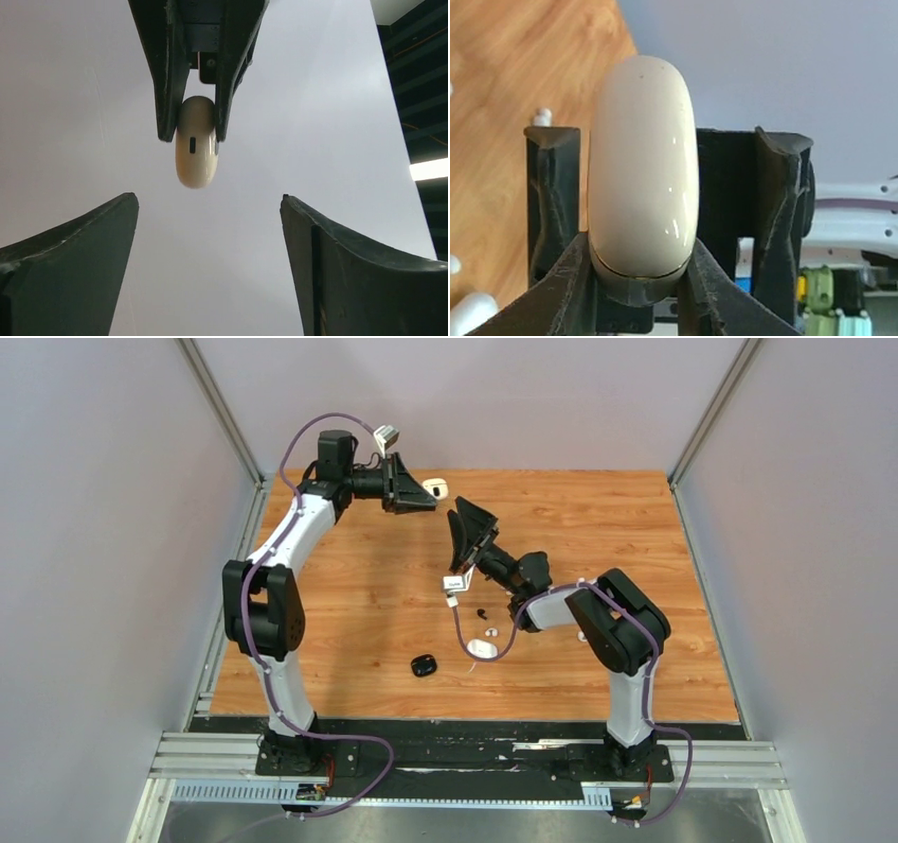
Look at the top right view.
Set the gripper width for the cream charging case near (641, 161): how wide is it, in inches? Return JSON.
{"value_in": 0.8}
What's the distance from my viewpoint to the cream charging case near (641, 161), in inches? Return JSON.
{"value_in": 4.0}
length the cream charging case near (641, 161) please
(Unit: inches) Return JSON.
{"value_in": 2.1}
